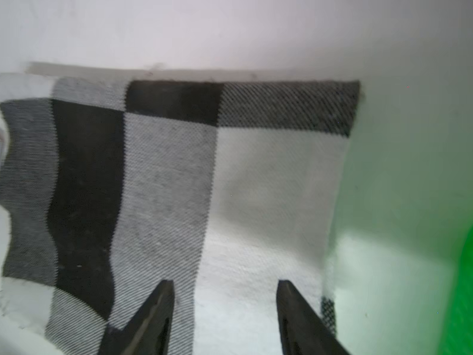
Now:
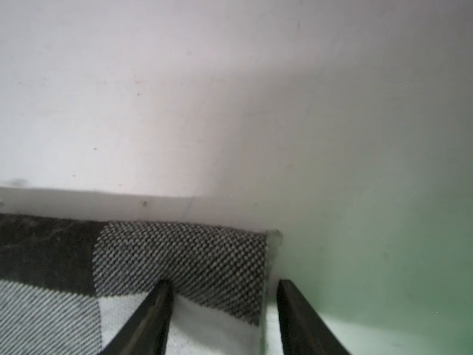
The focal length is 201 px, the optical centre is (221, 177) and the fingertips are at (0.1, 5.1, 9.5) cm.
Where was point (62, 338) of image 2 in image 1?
[186, 162]
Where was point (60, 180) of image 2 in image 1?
[190, 61]
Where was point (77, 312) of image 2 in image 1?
[201, 140]
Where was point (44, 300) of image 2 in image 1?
[180, 131]
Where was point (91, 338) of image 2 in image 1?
[206, 162]
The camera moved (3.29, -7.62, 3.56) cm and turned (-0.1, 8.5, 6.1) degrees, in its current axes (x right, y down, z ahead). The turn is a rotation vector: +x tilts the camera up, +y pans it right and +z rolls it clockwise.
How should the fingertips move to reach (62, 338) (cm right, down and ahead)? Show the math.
Same point in image 1: (186, 162)
Lens distortion: small
Without the rotation = (186, 162) rotated by (0.1, -8.5, -6.1) degrees = (153, 167)
Disparity in y = 167 − 338 = -171 px
Pixels from centre = 167 − 177 = -10 px
Depth = (focal length × move down − pixels from centre × move ahead) ÷ disparity = (201 × (-7.62) − (-10) × 3.56) ÷ (-171) = (-1531.62 − (-35.6)) ÷ (-171) = -1496.02 ÷ (-171) = 8.7 cm
Right of the camera ≈ -6.9 cm
Down from the camera ≈ 6.6 cm
Offset = (right, down, depth) − fingertips = (-6.9, 6.6, 8.7) − (0.1, 5.1, 9.5) = (-7.0, 1.5, -0.8) cm
Between the fingers? no
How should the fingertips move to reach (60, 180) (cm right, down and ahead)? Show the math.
Same point in image 1: (190, 61)
Lens distortion: small, but non-square pixels can throw off triangulation
Depth ≈ 10.5 cm
Right of the camera = (x − centre x) × depth ÷ focal length = (60 − 221) × 10.5 ÷ 201 = -8.4 cm
Down from the camera = (y − centre y) × depth ÷ focal length = (180 − 177) × 10.5 ÷ 201 = 0.2 cm
Offset = (right, down, depth) − fingertips = (-8.4, 0.2, 10.5) − (0.1, 5.1, 9.5) = (-8.5, -4.9, 1.0) cm
Between the fingers? no
